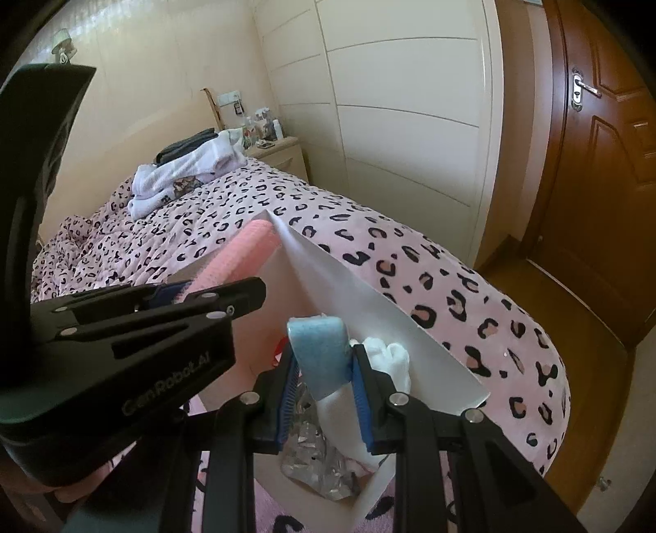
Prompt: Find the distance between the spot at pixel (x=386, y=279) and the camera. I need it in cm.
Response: 34.7 centimetres

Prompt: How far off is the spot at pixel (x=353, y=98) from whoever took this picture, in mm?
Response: 904 millimetres

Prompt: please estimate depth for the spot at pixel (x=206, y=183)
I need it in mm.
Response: 855 millimetres

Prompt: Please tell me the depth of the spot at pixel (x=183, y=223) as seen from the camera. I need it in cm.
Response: 61.6 centimetres

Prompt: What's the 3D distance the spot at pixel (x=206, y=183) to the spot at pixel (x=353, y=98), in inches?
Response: 29.1 inches

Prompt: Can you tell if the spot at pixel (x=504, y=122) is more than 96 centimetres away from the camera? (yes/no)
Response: No

